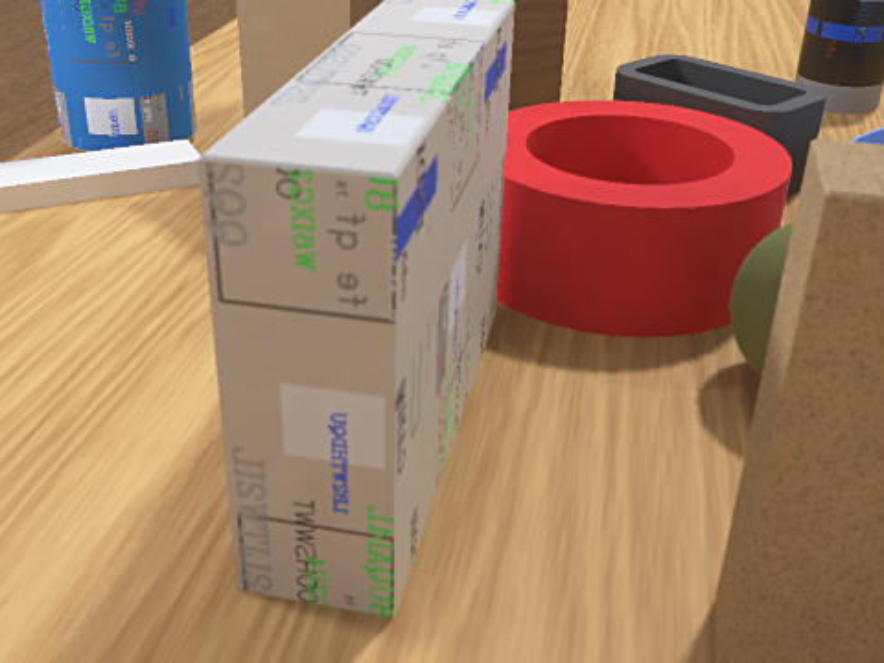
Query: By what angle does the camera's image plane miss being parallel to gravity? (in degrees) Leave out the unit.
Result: 29
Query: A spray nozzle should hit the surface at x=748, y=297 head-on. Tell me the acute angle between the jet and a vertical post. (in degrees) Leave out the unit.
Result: 77
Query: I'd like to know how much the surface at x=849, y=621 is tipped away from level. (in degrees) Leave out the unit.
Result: 90
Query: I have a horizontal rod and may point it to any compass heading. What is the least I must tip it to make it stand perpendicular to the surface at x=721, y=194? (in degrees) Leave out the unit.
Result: 89
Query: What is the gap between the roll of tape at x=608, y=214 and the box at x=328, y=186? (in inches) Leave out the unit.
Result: 0.3
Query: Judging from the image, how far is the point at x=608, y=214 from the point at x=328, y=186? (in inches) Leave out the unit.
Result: 6.6
